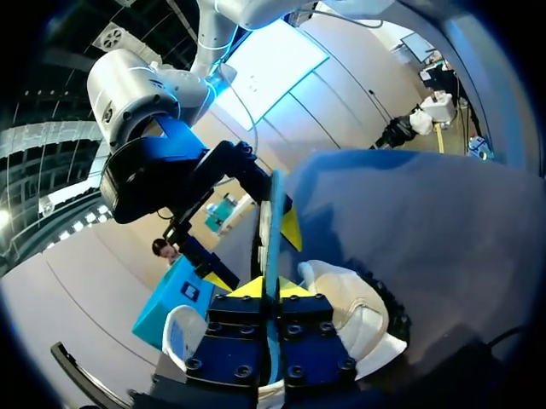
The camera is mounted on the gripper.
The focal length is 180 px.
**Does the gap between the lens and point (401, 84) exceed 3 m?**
No

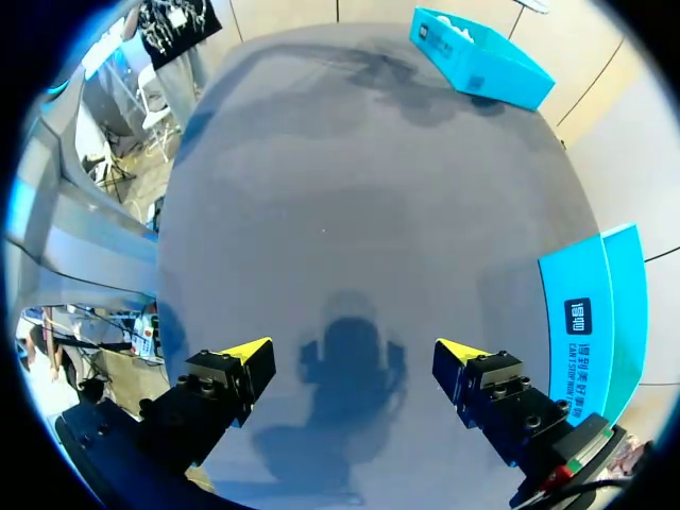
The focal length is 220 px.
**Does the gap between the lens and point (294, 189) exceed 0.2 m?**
Yes

